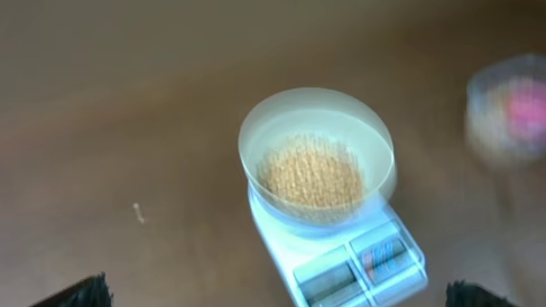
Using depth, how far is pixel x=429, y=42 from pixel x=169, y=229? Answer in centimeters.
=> about 57.0 centimetres
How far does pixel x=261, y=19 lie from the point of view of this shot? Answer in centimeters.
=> about 64.2 centimetres
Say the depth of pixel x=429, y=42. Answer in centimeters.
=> about 68.1 centimetres
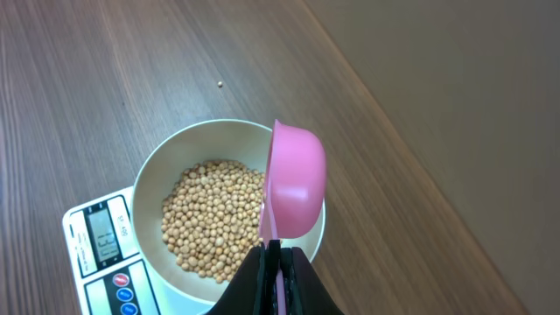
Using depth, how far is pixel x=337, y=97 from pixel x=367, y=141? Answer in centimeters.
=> about 9.1 centimetres
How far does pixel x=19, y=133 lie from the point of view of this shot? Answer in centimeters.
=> about 33.1 centimetres
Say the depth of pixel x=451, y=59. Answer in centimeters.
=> about 37.0 centimetres
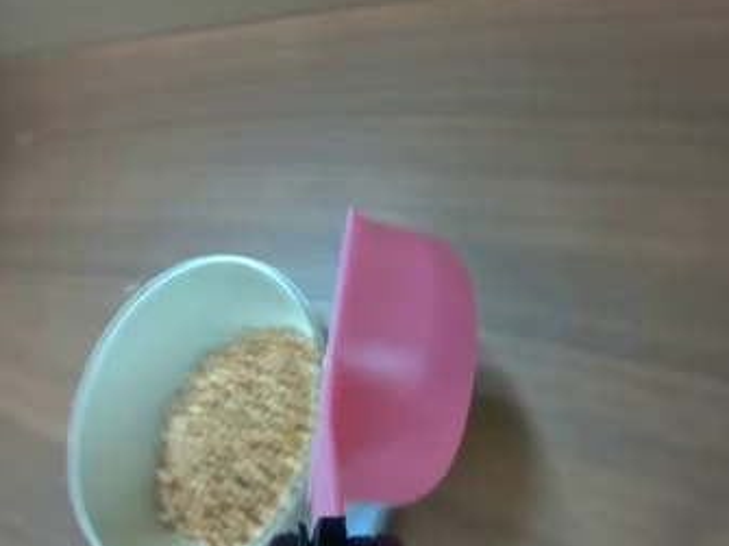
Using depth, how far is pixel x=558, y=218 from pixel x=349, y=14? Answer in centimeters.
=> about 25.3 centimetres
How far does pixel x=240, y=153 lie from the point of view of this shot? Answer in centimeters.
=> about 55.4 centimetres
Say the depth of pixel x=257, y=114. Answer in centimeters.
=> about 56.1 centimetres
